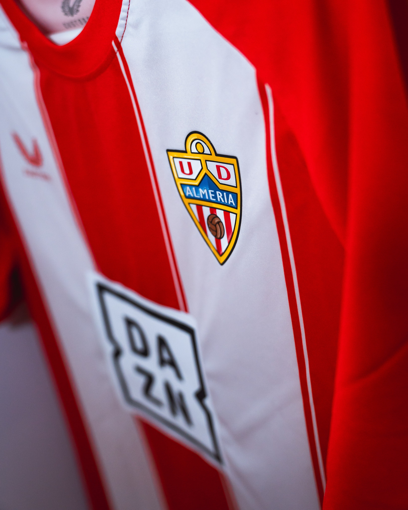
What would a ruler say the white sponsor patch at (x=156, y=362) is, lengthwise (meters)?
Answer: 0.166
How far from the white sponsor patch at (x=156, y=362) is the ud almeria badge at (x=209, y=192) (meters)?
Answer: 0.176
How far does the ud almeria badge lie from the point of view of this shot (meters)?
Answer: 0.336
